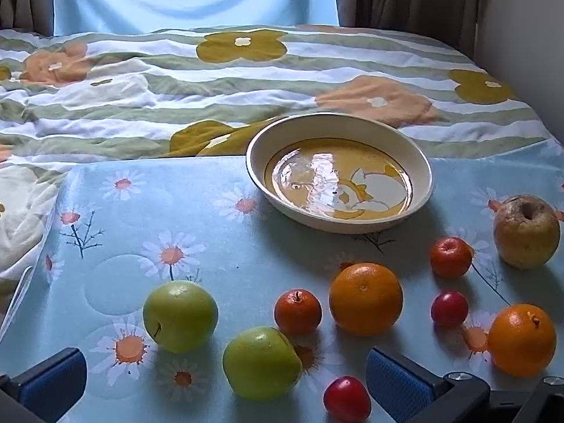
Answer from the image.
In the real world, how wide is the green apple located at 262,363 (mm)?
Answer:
Approximately 50 millimeters.
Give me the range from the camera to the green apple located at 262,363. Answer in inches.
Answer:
Approximately 10.9 inches.
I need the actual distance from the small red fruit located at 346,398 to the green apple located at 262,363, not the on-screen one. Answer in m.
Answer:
Approximately 0.063 meters.
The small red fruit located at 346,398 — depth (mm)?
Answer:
Approximately 275 millimeters.
